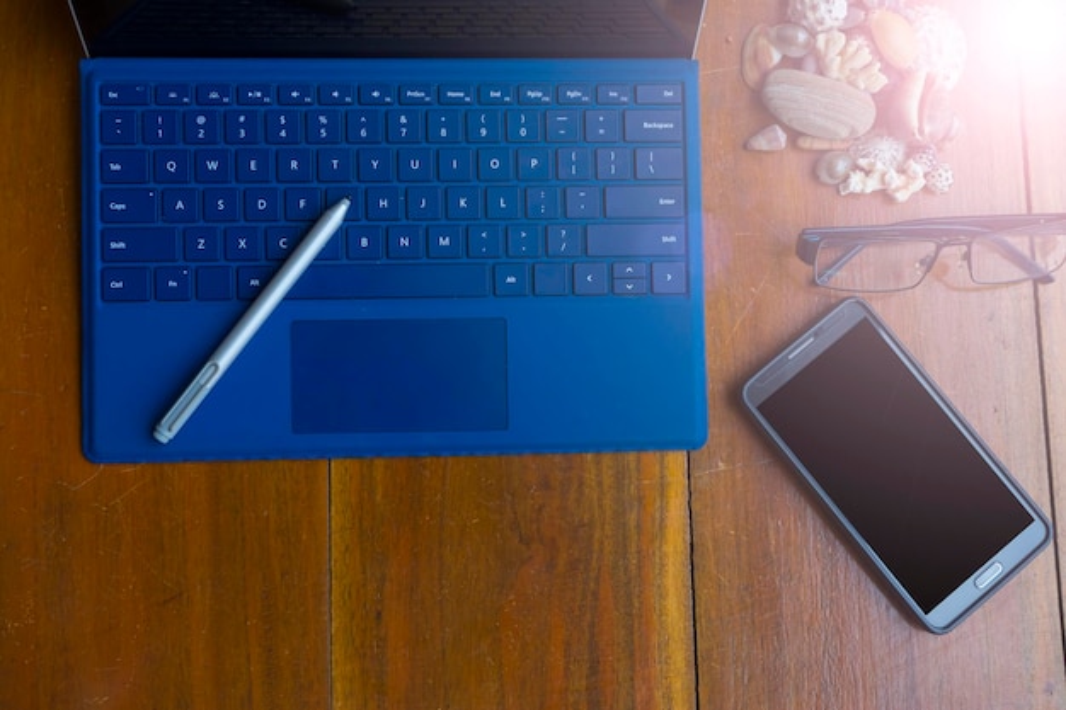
Prompt: How far back from the lens is the seashell located at column 818, row 104?
Response: Approx. 69.6 cm.

Prompt: Along the viewing direction, how far away is the silver stylus pen located at column 251, row 320?
Response: Approx. 66.0 cm.

Prompt: Which of these is bigger in the real scene: the seashell located at column 818, row 104 or the silver stylus pen located at column 251, row 320?
Response: The silver stylus pen.

Prompt: How long is the keyboard key located at column 394, row 281 physically?
Response: Approx. 9.1 cm.

Prompt: Check whether the smartphone located at column 896, row 465 measures more than 4 cm from side to side.
Response: Yes.

Prompt: What depth does the camera see the keyboard key located at column 394, row 281 at?
Response: Approx. 67.1 cm.

Prompt: Do you think the eyeglass lens located at column 872, row 264 or the smartphone located at column 896, row 465 is bigger in real life?
Response: The smartphone.

